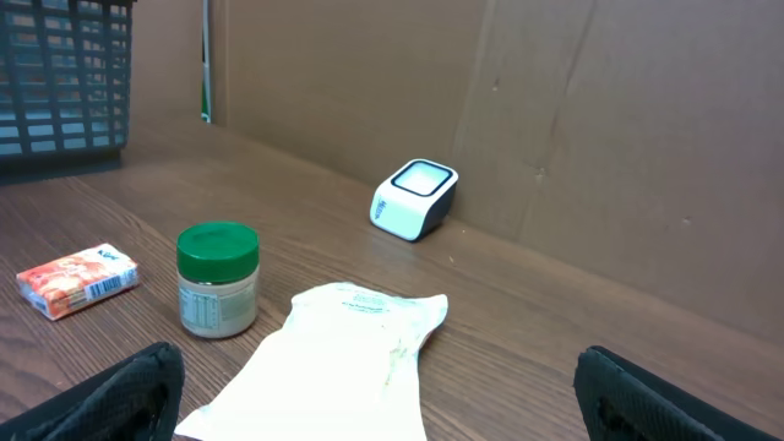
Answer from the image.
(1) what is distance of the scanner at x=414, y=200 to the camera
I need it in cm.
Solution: 56.6 cm, roughly.
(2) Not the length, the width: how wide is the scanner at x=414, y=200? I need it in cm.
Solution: I'd say 10.8 cm.
